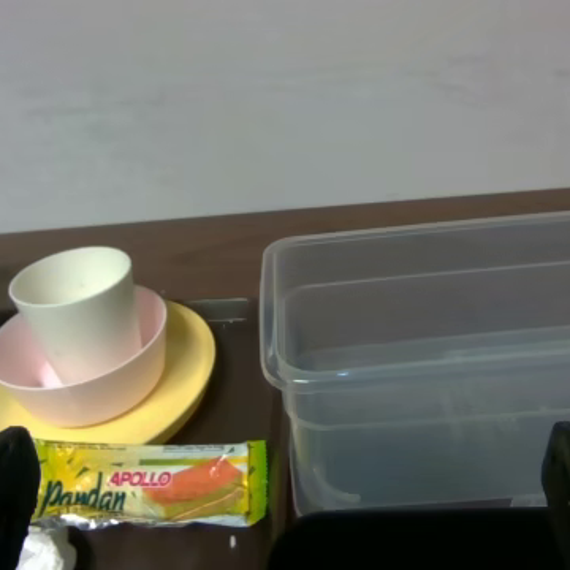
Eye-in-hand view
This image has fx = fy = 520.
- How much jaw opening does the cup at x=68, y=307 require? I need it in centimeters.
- Roughly 6.4 centimeters.
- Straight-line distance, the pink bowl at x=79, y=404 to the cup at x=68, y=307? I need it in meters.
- Roughly 0.063 meters.
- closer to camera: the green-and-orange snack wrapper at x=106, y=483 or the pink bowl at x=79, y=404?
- The green-and-orange snack wrapper.
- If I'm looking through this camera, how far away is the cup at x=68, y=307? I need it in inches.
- Roughly 11.6 inches.
